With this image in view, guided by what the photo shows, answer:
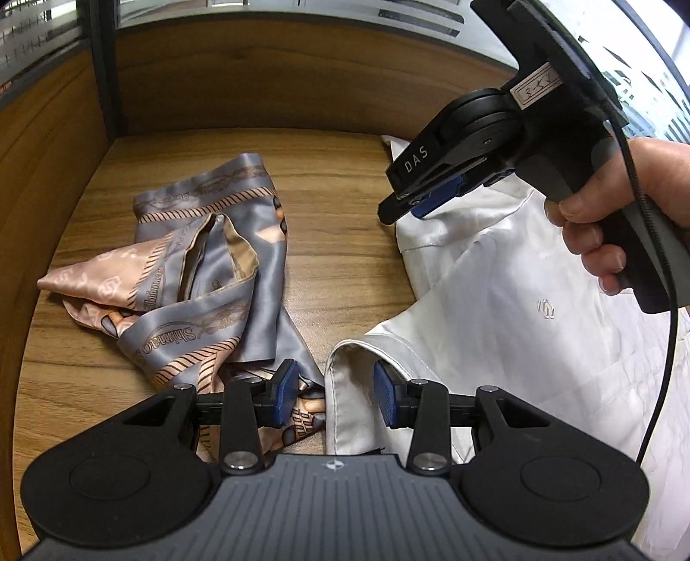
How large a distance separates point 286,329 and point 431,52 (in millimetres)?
316

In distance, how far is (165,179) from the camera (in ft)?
0.800

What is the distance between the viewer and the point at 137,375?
0.151 meters

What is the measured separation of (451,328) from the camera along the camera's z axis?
20.0 cm

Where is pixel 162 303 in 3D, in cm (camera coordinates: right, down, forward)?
(-8.5, 0.9, 14.0)

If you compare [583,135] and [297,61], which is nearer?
[583,135]

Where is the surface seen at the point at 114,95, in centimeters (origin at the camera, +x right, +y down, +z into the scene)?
(-23.2, -19.7, 22.7)

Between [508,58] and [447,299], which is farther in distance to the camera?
[508,58]

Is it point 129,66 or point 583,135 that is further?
point 129,66

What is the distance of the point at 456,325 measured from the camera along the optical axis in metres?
0.202

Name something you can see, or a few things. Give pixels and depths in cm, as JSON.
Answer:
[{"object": "white satin shirt", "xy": [496, 328], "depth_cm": 21.1}, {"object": "wooden table", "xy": [345, 181], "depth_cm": 28.0}]

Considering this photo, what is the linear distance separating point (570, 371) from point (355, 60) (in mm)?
348

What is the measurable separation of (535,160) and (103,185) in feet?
1.096

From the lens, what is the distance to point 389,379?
0.369 ft

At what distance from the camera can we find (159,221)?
17.8 centimetres

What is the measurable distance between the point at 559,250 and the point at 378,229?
200 mm

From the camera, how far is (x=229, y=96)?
0.275 metres

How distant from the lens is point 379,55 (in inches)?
10.53
